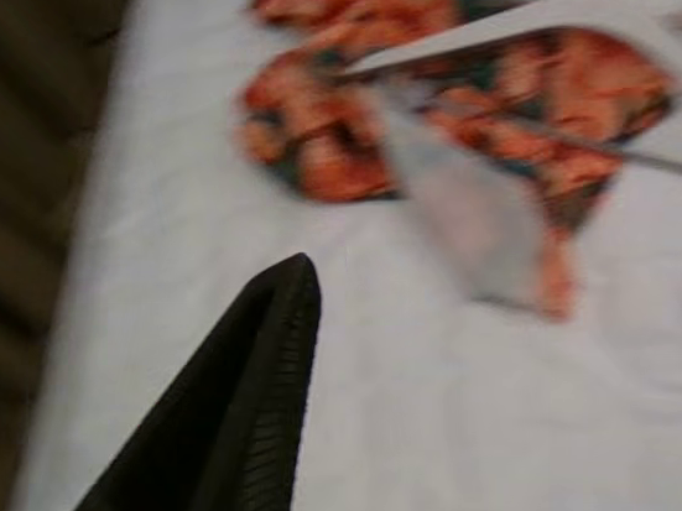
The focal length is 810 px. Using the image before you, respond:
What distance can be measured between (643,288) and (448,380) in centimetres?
16.9

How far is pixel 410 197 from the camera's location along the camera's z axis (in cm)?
70.4

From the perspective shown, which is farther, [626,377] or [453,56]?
[453,56]

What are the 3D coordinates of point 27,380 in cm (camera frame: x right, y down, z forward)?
(-53.3, 22.2, 152.2)

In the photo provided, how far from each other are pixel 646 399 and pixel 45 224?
52.44 inches

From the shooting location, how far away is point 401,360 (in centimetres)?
64.0

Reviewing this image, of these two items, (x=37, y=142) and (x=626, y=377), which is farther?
(x=37, y=142)

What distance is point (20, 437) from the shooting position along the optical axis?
147.8 centimetres

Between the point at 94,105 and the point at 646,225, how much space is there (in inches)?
56.76

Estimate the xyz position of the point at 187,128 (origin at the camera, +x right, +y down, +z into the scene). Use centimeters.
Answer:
(-14.9, -12.7, 86.9)

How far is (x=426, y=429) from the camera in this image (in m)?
0.599

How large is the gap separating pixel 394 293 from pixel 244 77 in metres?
0.327

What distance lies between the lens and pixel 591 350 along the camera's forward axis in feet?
1.930

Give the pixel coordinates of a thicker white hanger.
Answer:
(579, 10)

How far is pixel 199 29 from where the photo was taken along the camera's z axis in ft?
3.118

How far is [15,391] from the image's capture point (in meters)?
1.500

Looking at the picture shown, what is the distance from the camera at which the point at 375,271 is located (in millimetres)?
697

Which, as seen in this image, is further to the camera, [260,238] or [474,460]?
[260,238]
